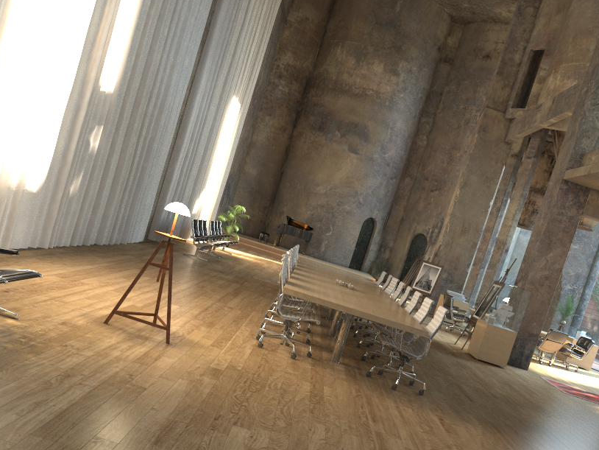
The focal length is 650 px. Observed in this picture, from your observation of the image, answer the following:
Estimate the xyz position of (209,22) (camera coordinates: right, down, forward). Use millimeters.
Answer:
(-1981, -4441, 14923)

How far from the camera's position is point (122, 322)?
631 cm

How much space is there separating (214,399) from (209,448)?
98cm

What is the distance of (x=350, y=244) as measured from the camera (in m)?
26.6

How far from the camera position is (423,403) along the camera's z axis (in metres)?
6.74

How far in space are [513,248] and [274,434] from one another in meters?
25.1

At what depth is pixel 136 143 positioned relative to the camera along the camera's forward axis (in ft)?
38.5

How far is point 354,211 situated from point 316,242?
198 centimetres

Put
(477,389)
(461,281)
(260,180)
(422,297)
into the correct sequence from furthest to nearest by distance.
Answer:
1. (260,180)
2. (461,281)
3. (422,297)
4. (477,389)

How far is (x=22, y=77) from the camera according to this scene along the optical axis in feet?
23.5

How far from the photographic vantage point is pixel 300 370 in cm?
659

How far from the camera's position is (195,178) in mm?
17554

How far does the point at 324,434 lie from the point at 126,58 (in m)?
7.19

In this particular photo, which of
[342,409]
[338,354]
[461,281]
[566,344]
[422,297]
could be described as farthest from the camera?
[461,281]

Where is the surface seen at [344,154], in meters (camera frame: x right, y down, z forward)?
(1.83, -2.81, 26.33)

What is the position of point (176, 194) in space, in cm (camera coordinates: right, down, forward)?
(-291, -69, 1557)

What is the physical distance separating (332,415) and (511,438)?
226 centimetres

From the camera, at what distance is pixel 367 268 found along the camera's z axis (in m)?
27.5

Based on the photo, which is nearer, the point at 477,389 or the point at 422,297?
the point at 477,389

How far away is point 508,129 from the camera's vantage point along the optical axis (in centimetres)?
1970

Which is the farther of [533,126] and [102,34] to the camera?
[533,126]

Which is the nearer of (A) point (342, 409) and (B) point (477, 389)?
(A) point (342, 409)

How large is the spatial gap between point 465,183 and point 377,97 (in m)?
7.83
